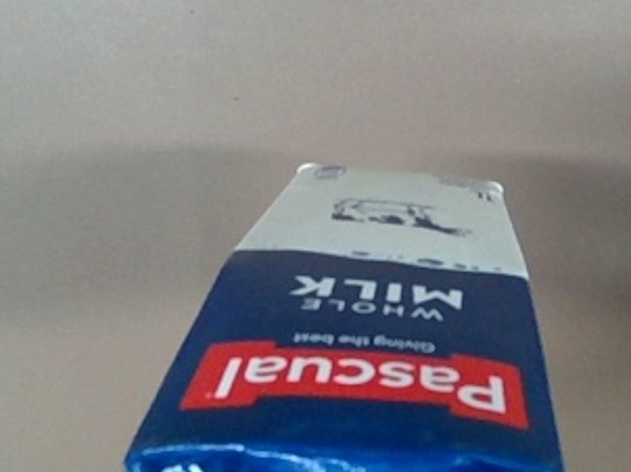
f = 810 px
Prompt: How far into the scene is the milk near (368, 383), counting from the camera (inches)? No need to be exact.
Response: Approx. 5 inches

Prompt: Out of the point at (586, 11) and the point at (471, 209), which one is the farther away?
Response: The point at (586, 11)

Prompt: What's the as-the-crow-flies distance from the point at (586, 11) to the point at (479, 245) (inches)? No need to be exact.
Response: Approx. 12 inches

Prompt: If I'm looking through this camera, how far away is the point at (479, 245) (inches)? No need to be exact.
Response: Approx. 8 inches

